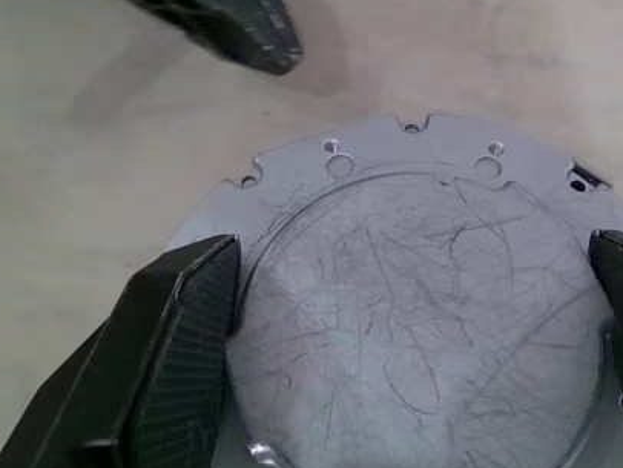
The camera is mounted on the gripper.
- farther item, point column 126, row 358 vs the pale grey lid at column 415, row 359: The pale grey lid at column 415, row 359.
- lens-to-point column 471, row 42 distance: 16.2 centimetres.
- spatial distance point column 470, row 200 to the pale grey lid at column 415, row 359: 2.9 centimetres.
